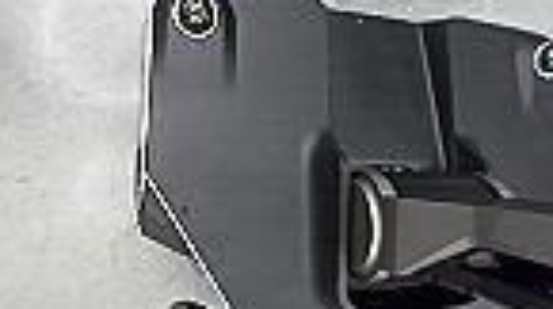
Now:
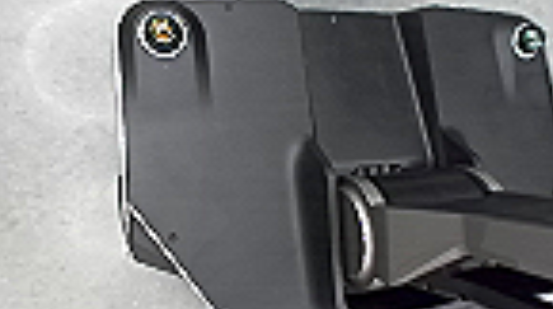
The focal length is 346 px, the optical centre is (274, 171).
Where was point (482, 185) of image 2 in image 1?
[494, 191]
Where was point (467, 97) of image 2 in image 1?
[484, 108]
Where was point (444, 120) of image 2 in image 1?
[459, 127]
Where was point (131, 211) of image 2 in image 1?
[147, 182]
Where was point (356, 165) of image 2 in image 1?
[368, 165]
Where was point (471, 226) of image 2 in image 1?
[482, 218]
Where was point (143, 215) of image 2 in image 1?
[158, 187]
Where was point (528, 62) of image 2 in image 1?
[548, 81]
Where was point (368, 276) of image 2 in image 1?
[372, 267]
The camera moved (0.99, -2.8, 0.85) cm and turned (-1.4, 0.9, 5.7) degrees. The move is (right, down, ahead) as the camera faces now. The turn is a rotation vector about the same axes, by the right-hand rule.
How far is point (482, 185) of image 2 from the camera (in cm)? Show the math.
Same point in image 1: (494, 191)
Lens distortion: small
With the camera's turn undone = (494, 191) rotated by (1.4, -0.9, -5.7) degrees = (487, 161)
Shift in y = 161 - 185 = -24 px
Pixels from centre = 161 - 171 = -10 px
Depth = (focal length * move down - pixels from centre * move ahead) / shift = (346 * (-2.8) - (-10) * 0.85) / (-24) = (-968.8 - (-8.5)) / (-24) = -960.3 / (-24) = 40.0 cm
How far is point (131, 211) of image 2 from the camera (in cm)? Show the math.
Same point in image 1: (147, 182)
Lens distortion: small
With the camera's turn undone = (147, 182) rotated by (1.4, -0.9, -5.7) degrees = (142, 186)
Shift in y = 186 - 211 = -25 px
Pixels from centre = 186 - 171 = 15 px
Depth = (focal length * move down - pixels from centre * move ahead) / shift = (346 * (-2.8) - 15 * 0.85) / (-25) = (-968.8 - 12.75) / (-25) = -981.55 / (-25) = 39.3 cm
